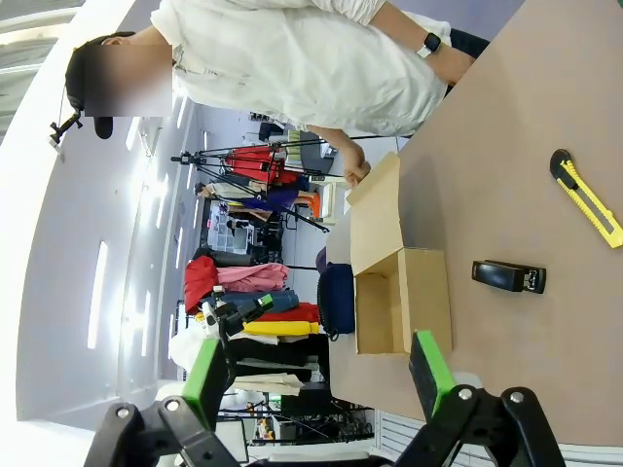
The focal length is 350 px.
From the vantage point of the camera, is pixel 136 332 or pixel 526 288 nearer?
pixel 526 288

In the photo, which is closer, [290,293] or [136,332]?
[290,293]

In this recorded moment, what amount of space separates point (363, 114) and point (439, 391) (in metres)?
0.73

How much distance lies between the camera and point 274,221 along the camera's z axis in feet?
19.32

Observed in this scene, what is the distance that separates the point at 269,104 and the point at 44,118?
7.065 ft

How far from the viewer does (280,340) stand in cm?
211.4

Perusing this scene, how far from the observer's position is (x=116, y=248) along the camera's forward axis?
3.66 metres

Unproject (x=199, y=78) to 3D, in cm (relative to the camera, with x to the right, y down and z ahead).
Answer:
(-23.3, -33.7, 65.1)

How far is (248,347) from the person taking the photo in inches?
81.02

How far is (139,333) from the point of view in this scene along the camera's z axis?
4.70 metres

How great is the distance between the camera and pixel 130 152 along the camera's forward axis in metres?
3.84

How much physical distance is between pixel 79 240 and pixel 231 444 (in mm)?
2434

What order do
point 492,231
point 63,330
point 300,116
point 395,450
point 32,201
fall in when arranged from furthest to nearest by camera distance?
1. point 63,330
2. point 32,201
3. point 395,450
4. point 300,116
5. point 492,231

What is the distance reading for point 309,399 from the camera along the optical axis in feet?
9.46

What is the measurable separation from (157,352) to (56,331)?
12.493ft

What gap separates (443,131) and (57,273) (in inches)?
110.52

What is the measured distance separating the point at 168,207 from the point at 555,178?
5646 millimetres

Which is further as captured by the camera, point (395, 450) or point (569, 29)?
point (395, 450)

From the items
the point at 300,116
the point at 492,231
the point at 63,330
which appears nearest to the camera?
the point at 492,231

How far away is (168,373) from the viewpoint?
576.6 cm

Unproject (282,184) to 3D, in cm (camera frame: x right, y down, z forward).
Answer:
(-36.2, -70.9, 433.6)

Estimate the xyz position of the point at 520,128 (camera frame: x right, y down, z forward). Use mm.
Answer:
(295, -159, 422)

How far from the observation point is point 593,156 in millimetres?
303
